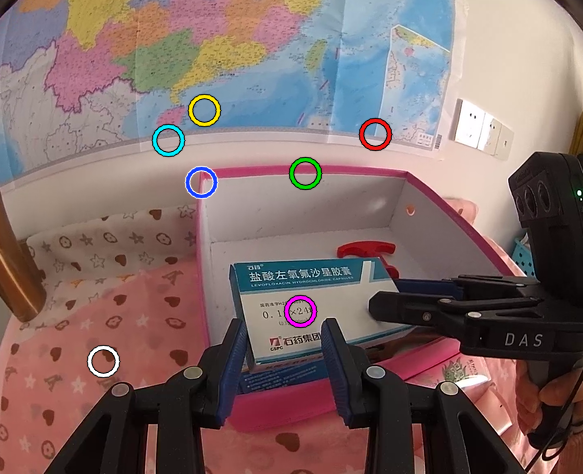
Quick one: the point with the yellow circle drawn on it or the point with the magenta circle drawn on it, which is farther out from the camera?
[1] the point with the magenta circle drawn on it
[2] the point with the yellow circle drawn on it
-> 2
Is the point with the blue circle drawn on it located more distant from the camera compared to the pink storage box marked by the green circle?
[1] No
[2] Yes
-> 1
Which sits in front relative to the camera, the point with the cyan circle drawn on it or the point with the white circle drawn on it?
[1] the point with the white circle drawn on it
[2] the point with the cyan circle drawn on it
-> 1
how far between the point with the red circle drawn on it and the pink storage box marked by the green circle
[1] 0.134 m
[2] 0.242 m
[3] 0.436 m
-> 1
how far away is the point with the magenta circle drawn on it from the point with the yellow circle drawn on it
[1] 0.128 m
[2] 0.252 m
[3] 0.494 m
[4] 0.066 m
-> 2
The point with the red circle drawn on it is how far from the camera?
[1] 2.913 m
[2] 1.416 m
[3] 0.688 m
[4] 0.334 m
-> 4
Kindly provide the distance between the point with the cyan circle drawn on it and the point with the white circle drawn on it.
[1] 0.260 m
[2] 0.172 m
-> 1
